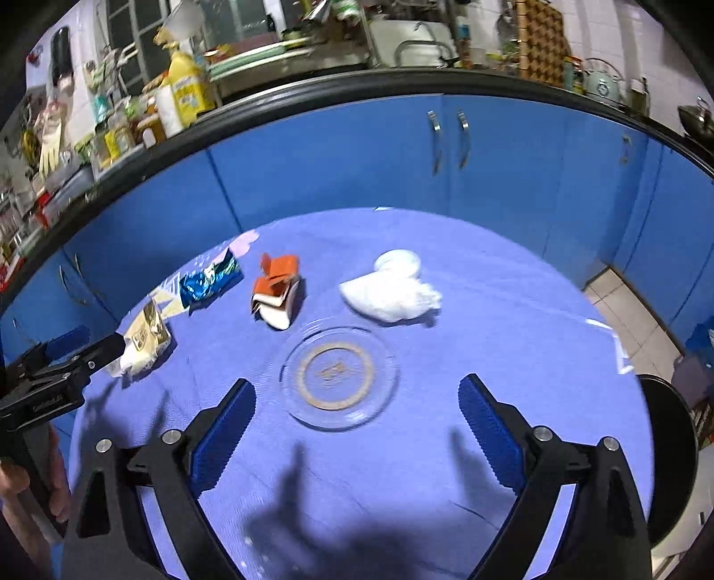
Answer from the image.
<question>How far from the camera would you say the worktop seen at column 491, row 286 is?</question>
<answer>227 mm</answer>
<question>In this picture, how far from the camera is the point at column 558, row 329?</question>
<answer>181 mm</answer>
<question>I'd like the distance from the camera to the point at column 548, row 272.</question>
<answer>225 mm</answer>
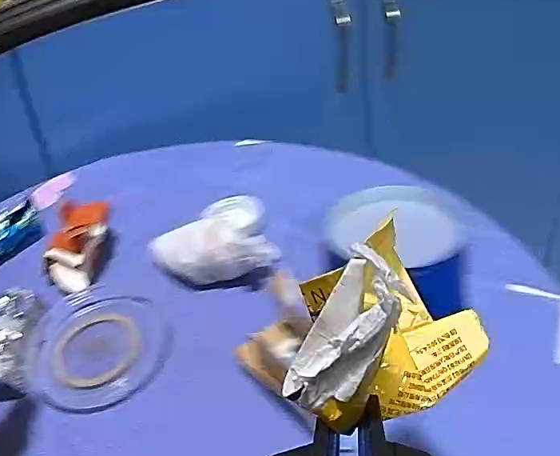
<question>How far from the camera would you say the point at column 428, row 302 is?</question>
<answer>218 mm</answer>
<question>In this picture, how far from the camera is the point at column 151, row 438?</question>
<answer>211 mm</answer>
<question>I'd like the distance from the camera to the point at column 409, row 44.</question>
<answer>539 mm</answer>
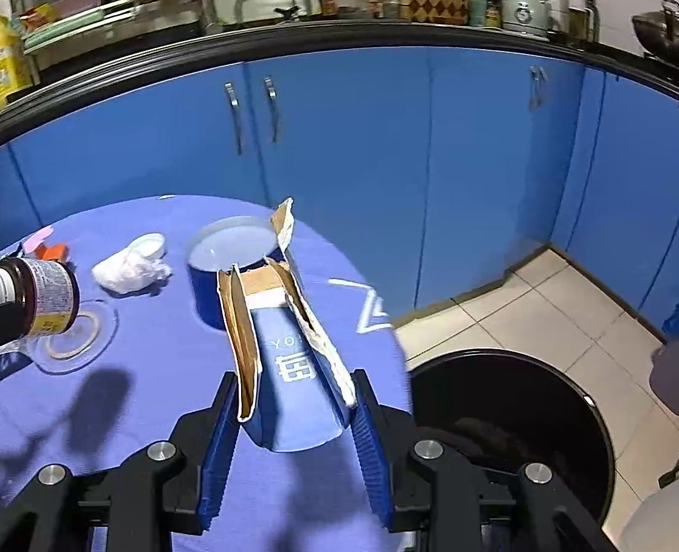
<question>How far from the camera would you say the black bin seen at column 538, row 420 is?</question>
<answer>319 mm</answer>
<question>In this picture, how far from the camera is the torn blue paper carton seen at column 289, row 359?</question>
<answer>118 mm</answer>
<question>I'd like the distance from the camera to the point at column 208, row 203.</question>
<answer>414 mm</answer>
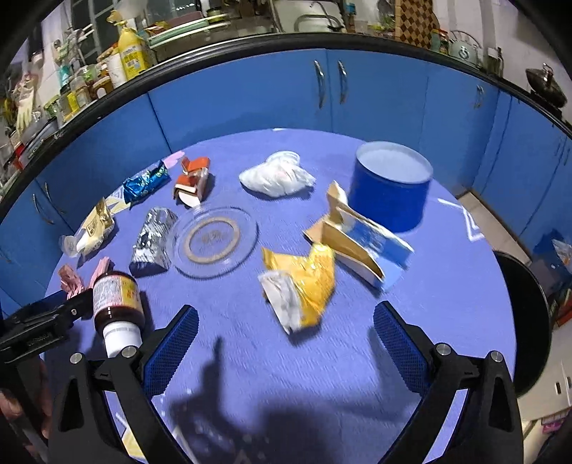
<question>How far from the camera would you say the white wad seen at column 275, row 178 is?</question>
<answer>209 mm</answer>
<question>In this picture, how far from the camera is the point at column 277, row 101?</question>
<answer>388 mm</answer>
<question>I'd like the distance from the camera to the blue round tin seen at column 390, row 186.</question>
<answer>151 mm</answer>
